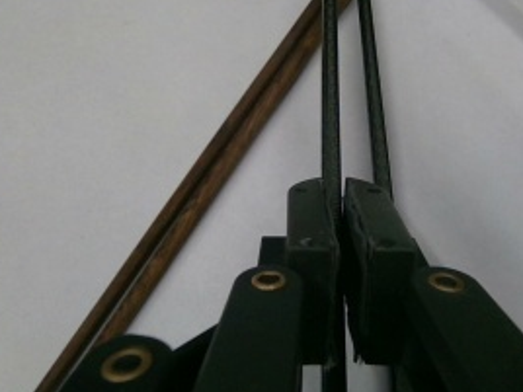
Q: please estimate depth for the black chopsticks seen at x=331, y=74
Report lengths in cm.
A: 13.0 cm.
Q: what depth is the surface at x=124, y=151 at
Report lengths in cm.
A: 14.9 cm.
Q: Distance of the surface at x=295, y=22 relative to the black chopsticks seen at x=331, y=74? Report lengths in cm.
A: 4.3 cm.
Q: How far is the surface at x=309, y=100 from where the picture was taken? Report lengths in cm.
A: 14.9 cm.
